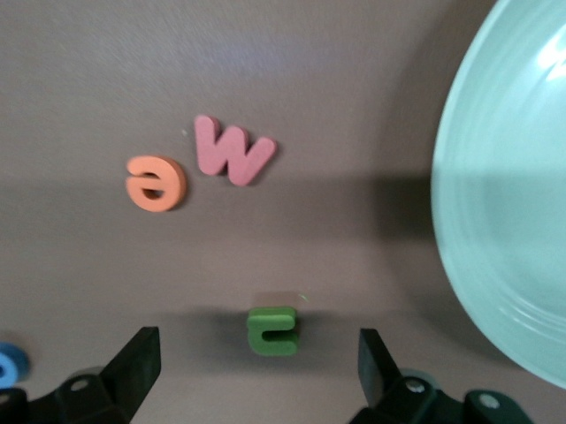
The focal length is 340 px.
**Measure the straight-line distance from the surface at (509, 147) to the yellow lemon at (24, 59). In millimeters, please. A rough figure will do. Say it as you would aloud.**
no yellow lemon visible

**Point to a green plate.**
(513, 212)

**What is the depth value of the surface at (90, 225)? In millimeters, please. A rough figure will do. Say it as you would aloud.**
one hundred seventy-one millimetres

